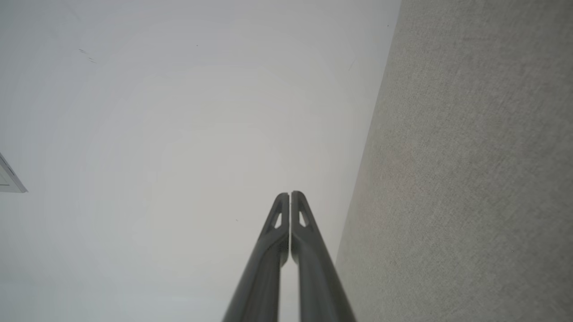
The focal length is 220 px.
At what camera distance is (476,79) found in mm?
160

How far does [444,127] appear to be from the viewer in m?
0.194

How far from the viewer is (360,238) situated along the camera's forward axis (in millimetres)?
400

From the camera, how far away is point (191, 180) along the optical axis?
0.559 metres

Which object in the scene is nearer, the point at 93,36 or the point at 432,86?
the point at 432,86

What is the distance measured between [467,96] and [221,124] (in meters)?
0.448

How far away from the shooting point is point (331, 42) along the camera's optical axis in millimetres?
450

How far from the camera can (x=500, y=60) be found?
14.1 cm

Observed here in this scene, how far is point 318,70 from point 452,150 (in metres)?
0.347

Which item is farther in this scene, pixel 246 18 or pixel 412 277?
pixel 246 18

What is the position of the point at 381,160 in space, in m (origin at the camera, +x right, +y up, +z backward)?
(0.142, -0.001, -0.326)

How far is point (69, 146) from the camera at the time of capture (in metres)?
0.506

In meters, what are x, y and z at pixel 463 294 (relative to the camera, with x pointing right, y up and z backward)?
(0.139, -0.105, -0.166)

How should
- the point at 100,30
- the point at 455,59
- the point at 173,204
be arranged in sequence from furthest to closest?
the point at 173,204, the point at 100,30, the point at 455,59

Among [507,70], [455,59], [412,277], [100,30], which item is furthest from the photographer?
[100,30]

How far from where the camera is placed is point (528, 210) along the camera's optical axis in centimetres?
12.2

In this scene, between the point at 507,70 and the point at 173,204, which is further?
the point at 173,204

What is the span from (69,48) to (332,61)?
54.3 cm

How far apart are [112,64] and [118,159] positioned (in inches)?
8.57

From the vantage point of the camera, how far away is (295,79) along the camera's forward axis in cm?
47.6

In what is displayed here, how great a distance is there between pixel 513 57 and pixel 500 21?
0.030 meters

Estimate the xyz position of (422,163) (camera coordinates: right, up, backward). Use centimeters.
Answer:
(14.0, -0.3, -22.3)

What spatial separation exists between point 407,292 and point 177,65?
543mm
